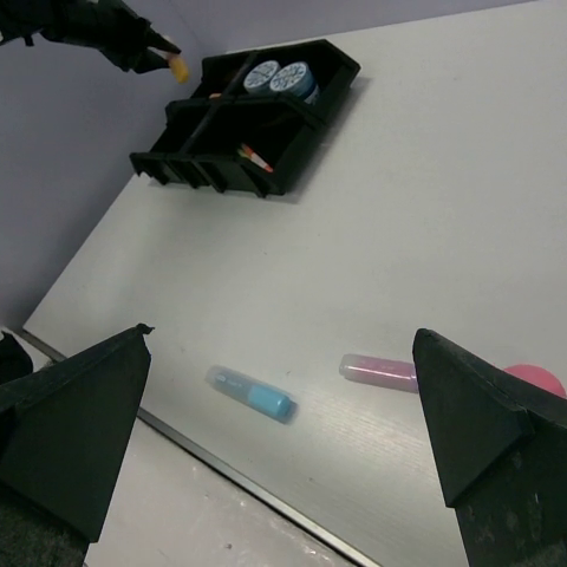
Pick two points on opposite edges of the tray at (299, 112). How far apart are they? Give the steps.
Real size: about 27.4 cm
Opposite edges: (199, 187), (305, 42)
Apparent size = sqrt((305 - 199)^2 + (187 - 42)^2) = 180 px
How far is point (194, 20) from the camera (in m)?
0.975
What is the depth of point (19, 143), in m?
0.784
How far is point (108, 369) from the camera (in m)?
0.119
